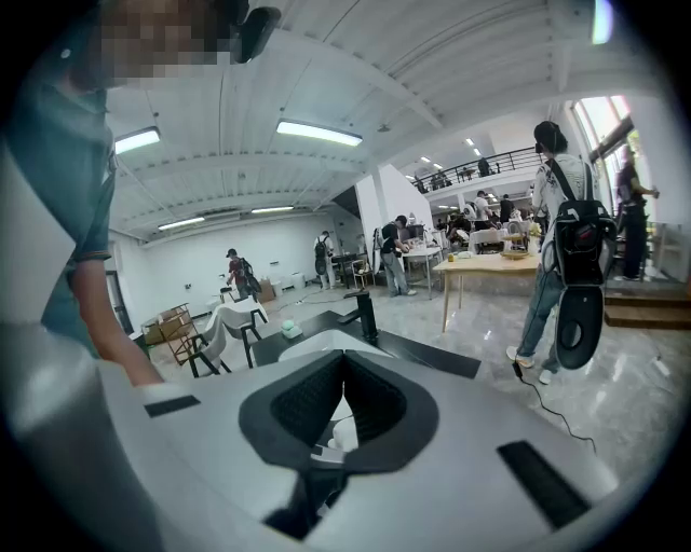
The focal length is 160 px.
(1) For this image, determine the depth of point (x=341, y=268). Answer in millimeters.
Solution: The depth is 4422 millimeters.
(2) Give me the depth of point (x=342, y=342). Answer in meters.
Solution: That's 0.72 meters.
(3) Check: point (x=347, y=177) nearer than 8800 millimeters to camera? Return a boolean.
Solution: True
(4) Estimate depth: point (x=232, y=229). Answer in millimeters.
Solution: Close to 4249 millimeters.
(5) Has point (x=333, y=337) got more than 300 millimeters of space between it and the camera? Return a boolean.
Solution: True
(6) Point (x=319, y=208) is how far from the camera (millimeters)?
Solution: I'd say 5283 millimeters.
